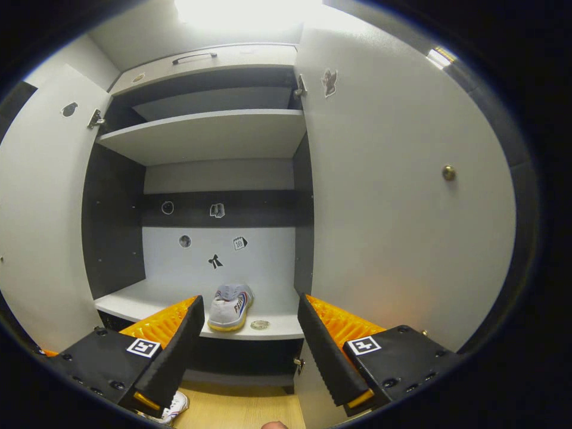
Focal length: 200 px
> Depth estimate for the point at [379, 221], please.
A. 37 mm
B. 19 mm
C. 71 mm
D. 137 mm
D
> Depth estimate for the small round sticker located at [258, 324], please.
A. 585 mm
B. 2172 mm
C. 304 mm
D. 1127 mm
C
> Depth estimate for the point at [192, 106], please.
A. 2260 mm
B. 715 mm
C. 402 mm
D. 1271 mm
C
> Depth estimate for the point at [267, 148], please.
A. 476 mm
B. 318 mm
A
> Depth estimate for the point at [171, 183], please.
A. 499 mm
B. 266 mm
A
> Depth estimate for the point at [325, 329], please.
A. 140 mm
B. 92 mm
B
